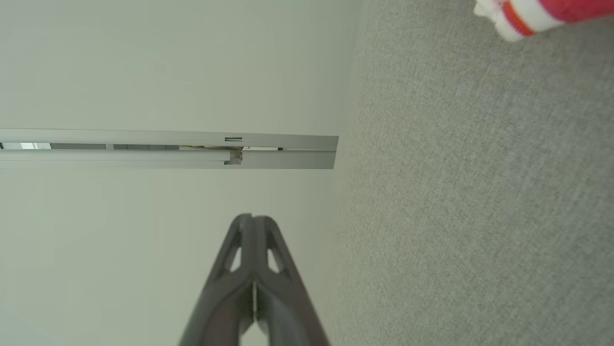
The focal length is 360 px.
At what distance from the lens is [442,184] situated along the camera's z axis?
0.755ft

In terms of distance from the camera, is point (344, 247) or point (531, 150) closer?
point (531, 150)

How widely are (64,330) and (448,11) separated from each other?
0.904 metres

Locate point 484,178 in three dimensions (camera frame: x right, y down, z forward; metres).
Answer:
(0.087, 0.003, 0.198)

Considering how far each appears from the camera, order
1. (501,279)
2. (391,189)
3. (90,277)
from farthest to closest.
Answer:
1. (90,277)
2. (391,189)
3. (501,279)

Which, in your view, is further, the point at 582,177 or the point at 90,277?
the point at 90,277

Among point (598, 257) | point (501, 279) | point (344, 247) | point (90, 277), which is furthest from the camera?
point (90, 277)

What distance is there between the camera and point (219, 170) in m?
0.656

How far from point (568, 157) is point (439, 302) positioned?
0.366 ft

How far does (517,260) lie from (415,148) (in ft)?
0.343

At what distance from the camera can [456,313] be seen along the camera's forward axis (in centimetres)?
21.2

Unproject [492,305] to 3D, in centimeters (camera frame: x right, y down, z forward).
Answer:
(8.9, 6.4, 18.8)

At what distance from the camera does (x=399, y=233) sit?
277 mm

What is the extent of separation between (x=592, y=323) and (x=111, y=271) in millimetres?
750

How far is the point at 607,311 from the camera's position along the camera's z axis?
139 mm

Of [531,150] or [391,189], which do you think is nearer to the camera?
[531,150]

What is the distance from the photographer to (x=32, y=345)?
71.7cm

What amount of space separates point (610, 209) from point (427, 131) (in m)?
0.119

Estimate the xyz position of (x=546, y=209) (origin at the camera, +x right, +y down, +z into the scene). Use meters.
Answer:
(0.096, 0.015, 0.163)

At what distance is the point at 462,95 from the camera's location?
217mm

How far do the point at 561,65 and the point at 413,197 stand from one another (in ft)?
0.392

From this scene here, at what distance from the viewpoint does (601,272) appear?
14.2cm

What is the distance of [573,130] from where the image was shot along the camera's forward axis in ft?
0.508
